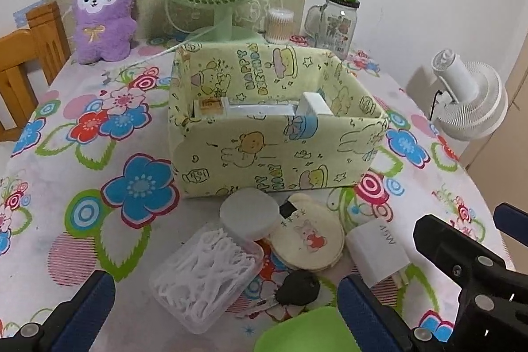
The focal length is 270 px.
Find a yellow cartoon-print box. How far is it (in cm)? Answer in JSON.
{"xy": [278, 147], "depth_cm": 21.6}
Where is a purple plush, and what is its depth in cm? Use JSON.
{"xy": [103, 14], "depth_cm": 38.9}
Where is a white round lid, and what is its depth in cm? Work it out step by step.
Position in the image: (249, 216)
Edges: (227, 197), (273, 230)
Apparent span = sqrt((273 - 227)^2 + (230 - 197)^2) = 57 px
True span: about 5.2 cm
Depth = focal length * true span / apparent span = 270 * 5.2 / 57 = 24.6 cm
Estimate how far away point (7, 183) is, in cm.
27.8
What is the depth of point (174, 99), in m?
0.211
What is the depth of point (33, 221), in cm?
24.8
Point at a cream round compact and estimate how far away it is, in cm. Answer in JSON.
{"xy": [307, 237], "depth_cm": 24.1}
